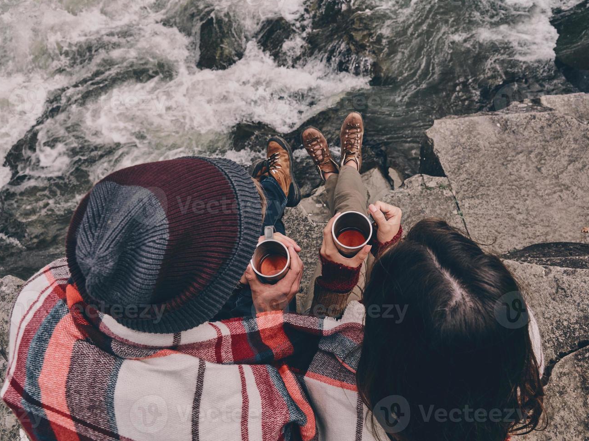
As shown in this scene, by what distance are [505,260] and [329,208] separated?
1.44m

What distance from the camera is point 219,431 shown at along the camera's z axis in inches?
53.2

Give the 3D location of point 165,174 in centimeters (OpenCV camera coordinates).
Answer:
(-47, -17, 137)

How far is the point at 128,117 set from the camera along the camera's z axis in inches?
178

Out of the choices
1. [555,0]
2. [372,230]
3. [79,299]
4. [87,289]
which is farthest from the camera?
[555,0]

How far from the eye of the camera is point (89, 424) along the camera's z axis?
1335mm

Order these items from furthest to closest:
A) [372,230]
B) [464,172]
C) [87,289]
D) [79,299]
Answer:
[464,172]
[372,230]
[79,299]
[87,289]

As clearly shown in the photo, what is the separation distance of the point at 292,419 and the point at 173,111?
13.1ft

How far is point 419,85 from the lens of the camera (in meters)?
4.38

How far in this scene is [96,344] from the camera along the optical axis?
1386mm

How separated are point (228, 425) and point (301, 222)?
165 cm

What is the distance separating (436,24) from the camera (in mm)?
4640

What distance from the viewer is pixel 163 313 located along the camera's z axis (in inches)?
52.0

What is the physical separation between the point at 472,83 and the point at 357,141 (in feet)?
6.10

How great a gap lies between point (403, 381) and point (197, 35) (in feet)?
15.7

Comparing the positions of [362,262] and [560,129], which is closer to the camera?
[362,262]

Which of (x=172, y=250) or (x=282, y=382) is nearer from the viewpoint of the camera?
(x=172, y=250)

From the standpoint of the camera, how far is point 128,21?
4910mm

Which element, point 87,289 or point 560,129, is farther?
point 560,129

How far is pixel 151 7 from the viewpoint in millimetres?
4960

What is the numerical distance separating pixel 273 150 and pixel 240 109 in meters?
1.33

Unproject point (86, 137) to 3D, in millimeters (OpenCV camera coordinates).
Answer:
(-2445, -979, 4465)

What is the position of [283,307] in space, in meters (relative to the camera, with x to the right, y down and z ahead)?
(-0.05, 0.43, 1.85)
